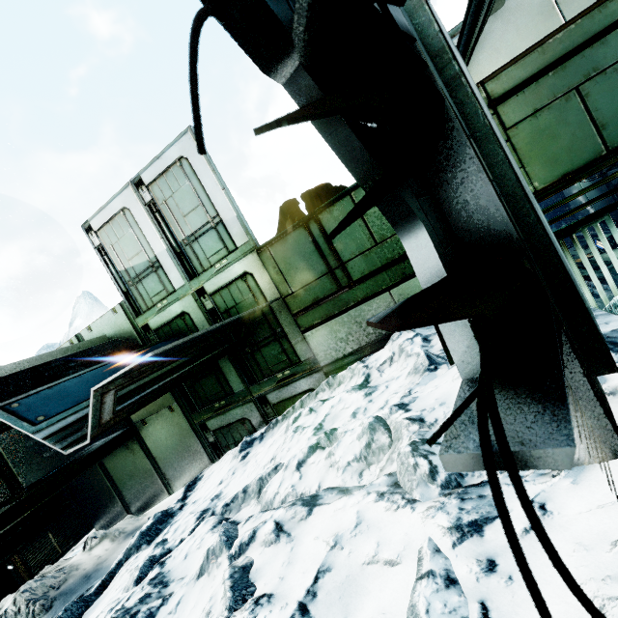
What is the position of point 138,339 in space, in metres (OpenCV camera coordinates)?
(-4.03, 0.72, 7.31)

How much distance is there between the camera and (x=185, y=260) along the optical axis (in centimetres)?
658

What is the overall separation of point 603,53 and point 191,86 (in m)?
5.93

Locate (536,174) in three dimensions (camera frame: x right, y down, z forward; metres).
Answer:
(3.27, -1.94, 4.44)

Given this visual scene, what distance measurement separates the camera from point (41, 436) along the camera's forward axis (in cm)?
354

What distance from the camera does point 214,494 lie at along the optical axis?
195 inches

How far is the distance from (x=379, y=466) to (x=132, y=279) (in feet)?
22.0

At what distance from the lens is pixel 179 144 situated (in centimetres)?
605

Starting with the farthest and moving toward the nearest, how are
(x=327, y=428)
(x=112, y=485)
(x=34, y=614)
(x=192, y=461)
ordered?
(x=112, y=485), (x=192, y=461), (x=34, y=614), (x=327, y=428)

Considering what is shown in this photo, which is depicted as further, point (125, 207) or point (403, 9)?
point (125, 207)

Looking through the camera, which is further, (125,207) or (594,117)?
(125,207)

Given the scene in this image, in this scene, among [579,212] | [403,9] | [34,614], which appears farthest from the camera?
[579,212]

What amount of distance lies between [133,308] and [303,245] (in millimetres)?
4470

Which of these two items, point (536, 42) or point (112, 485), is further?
point (112, 485)

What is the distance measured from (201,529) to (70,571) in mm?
4575

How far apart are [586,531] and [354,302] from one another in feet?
14.6

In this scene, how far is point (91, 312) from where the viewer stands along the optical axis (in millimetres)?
79688

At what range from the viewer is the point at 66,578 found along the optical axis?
18.9 feet

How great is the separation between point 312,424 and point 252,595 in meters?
2.26

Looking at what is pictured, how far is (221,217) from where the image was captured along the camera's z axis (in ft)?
20.0

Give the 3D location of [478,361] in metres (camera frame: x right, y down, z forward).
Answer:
(0.59, 0.18, 1.08)

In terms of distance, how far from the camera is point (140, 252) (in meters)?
6.84

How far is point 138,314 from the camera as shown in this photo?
723 centimetres
